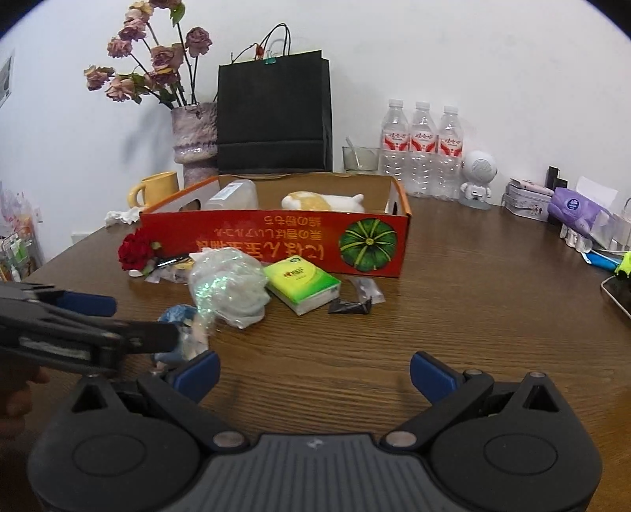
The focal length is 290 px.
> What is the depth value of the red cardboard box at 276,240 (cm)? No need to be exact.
31 cm.
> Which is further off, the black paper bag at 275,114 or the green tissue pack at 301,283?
The black paper bag.
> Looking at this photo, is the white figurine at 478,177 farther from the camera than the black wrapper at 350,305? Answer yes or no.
Yes.
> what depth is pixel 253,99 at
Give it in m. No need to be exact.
0.54 m.
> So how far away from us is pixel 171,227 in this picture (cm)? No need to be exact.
32 cm.
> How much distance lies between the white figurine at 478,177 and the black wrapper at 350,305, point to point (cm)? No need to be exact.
52 cm.
